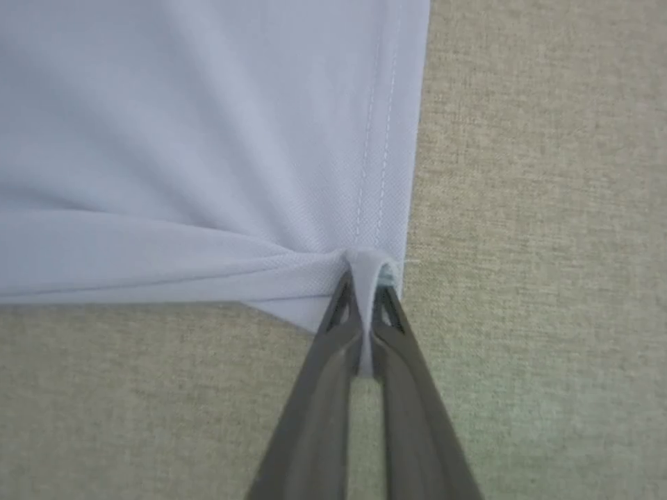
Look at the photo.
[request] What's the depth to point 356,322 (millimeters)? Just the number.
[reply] 81
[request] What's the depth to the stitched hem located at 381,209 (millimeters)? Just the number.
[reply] 106
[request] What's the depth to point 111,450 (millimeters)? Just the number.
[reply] 104
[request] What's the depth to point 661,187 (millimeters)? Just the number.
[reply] 107
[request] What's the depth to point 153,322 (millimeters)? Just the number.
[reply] 107
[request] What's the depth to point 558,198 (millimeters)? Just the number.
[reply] 106
